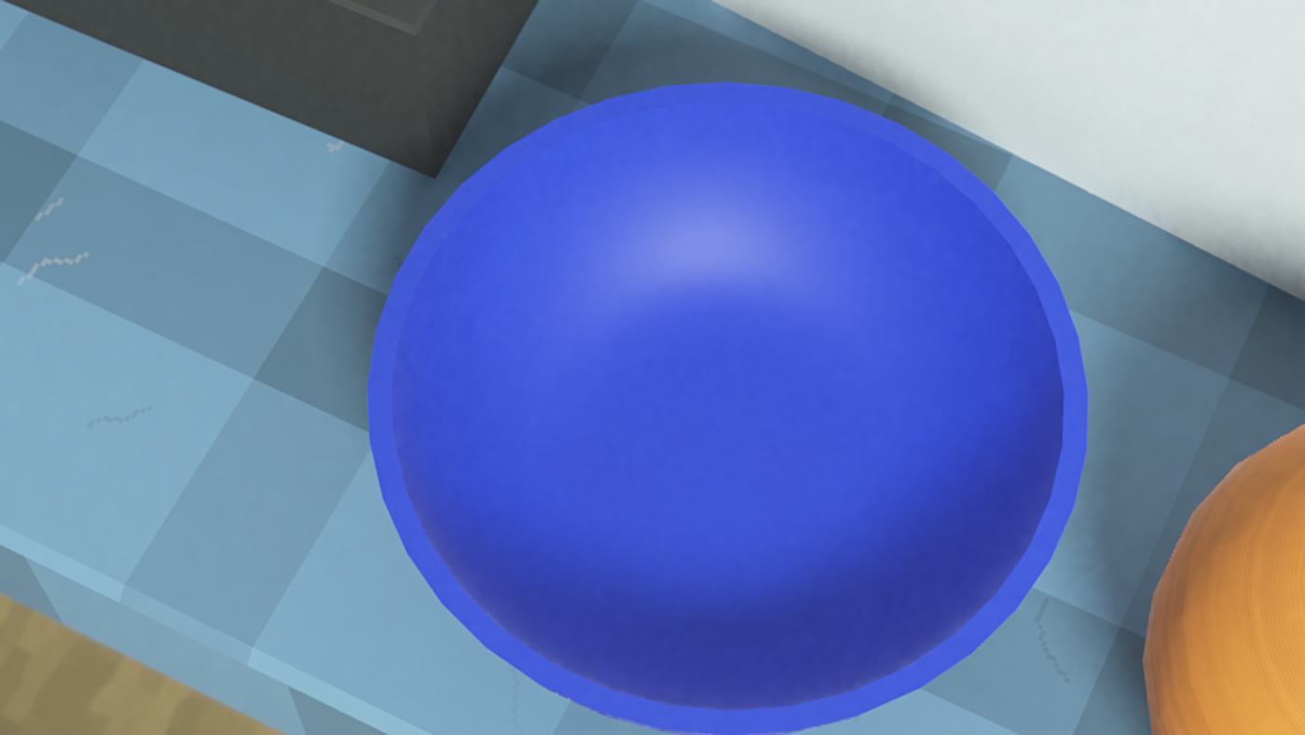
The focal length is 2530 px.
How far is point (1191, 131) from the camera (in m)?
0.334
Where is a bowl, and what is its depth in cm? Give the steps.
Location: (727, 409)
Endpoints: (368, 408), (1087, 408)
Size in the image = 1087 - 368 = 719 px
True size ≈ 8.9 cm
Distance = focal length * true size / size in the image = 2530 * 8.9 / 719 = 31.3 cm
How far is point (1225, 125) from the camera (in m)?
0.329
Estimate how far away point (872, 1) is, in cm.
35.0
